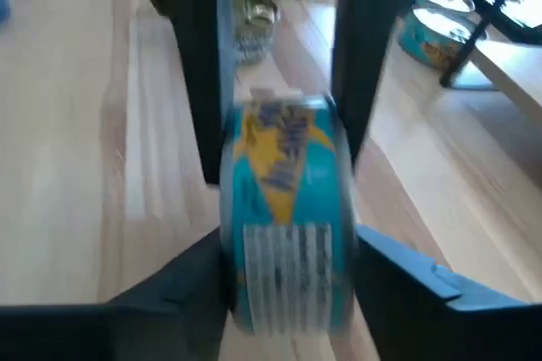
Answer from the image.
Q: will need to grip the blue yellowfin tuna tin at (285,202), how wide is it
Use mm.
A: Around 33 mm
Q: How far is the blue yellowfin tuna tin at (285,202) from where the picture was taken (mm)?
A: Around 80 mm
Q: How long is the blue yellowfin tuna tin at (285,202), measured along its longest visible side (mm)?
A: Around 65 mm
